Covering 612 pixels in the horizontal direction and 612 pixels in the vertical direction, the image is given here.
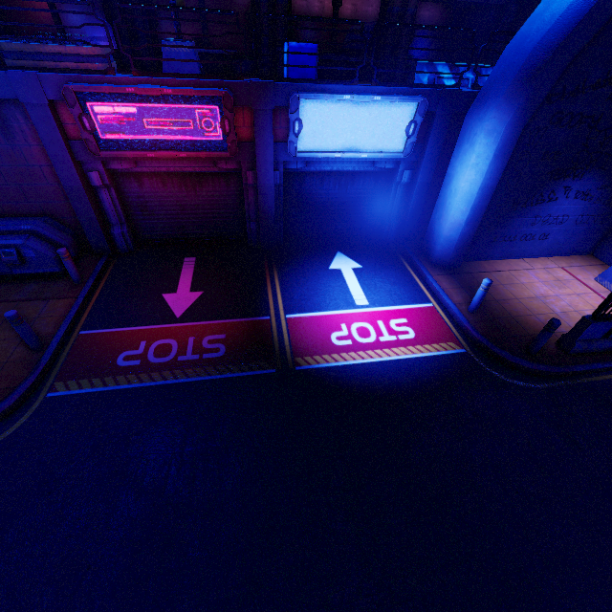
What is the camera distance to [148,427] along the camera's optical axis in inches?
231

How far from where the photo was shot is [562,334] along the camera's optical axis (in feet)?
25.2

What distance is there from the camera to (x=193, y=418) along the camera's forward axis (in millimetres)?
6043

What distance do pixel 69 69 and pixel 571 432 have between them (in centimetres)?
1353

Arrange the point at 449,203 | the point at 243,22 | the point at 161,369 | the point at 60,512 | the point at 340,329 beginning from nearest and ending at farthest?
the point at 60,512 < the point at 161,369 < the point at 340,329 < the point at 449,203 < the point at 243,22

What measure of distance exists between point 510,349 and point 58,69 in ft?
41.3

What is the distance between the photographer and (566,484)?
5.46 meters

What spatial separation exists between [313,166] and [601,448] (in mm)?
9999

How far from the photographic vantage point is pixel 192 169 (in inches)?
370

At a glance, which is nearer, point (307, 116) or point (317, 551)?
point (317, 551)

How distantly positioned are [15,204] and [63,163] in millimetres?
2213

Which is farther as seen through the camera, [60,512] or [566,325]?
[566,325]

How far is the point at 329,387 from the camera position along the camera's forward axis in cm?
673

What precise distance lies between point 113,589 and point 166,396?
2979mm

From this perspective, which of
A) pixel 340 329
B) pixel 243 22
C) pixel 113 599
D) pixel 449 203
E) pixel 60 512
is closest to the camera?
pixel 113 599

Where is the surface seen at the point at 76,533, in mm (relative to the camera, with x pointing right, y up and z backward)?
(-3455, -3412, -4598)

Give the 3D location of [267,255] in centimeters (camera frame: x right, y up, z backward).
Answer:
(-134, 174, -1059)

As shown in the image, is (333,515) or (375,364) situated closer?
(333,515)

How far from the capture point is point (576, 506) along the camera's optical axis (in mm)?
5203

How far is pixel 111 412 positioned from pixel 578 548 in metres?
8.35

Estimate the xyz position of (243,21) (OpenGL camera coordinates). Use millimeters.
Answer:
(-2367, 10750, -11562)

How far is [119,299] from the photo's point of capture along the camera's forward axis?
28.0 ft

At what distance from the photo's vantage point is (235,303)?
8.65 metres
